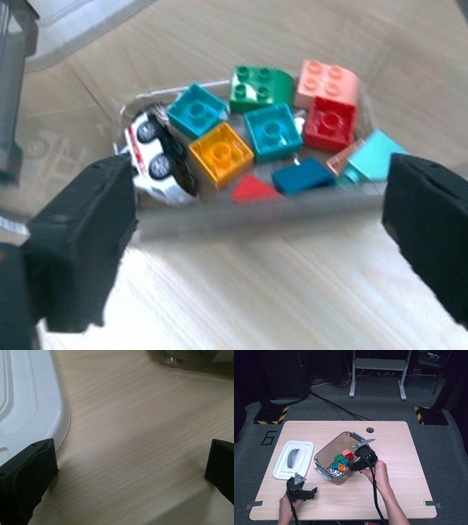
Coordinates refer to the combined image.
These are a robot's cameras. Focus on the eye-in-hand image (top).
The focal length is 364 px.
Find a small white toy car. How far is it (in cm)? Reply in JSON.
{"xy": [154, 159], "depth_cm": 22.3}
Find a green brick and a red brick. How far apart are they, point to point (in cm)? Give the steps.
Green brick: pixel (260, 87), depth ~ 26.9 cm
Red brick: pixel (330, 124), depth ~ 26.0 cm
Gap in the image plane ~ 5.7 cm
Depth gap = 26.9 - 26.0 = 0.9 cm
Total distance = sqrt(gap in the image plane**2 + depth gap**2) = sqrt(5.7**2 + 0.9**2) = 5.8 cm
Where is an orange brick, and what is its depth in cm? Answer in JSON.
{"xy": [221, 154], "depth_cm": 25.6}
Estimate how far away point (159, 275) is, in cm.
23.9
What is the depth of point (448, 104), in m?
0.197
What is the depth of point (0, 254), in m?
0.065
